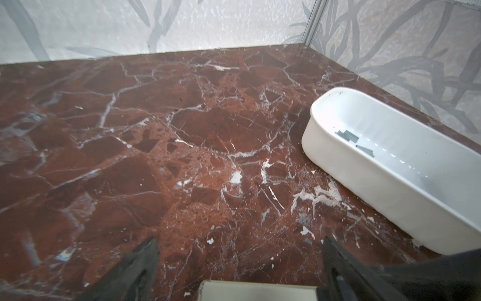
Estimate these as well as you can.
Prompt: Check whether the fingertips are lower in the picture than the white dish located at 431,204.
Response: Yes.

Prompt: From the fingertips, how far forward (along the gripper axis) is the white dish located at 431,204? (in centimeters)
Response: Something like 6.5 centimeters.

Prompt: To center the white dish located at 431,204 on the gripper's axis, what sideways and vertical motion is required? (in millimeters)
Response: You'd move 195 millimeters to the right and 34 millimeters down.

